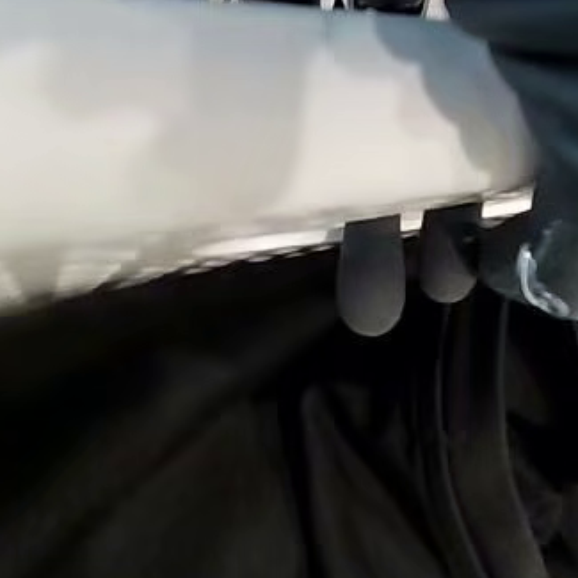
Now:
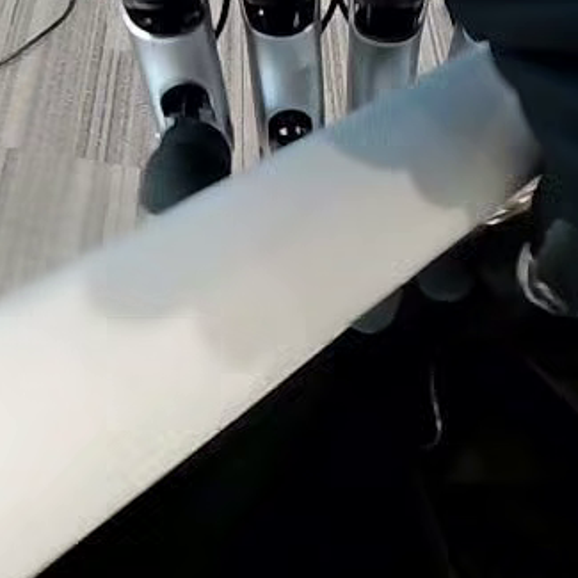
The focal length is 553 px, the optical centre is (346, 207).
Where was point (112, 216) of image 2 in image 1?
out of view
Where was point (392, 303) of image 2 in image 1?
on the gripper
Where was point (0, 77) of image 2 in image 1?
out of view
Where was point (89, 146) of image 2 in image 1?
out of view
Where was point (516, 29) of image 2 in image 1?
on the gripper
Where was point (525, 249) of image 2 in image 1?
on the gripper
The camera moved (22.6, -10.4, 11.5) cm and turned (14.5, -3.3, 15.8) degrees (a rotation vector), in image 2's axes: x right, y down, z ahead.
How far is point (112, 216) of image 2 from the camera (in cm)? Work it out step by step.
Match in image 1: out of view, so can't triangulate
Estimated depth ≈ 72.2 cm
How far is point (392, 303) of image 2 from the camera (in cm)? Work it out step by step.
Match in image 1: it moves with the camera, so can't triangulate
Estimated depth ≈ 11.9 cm
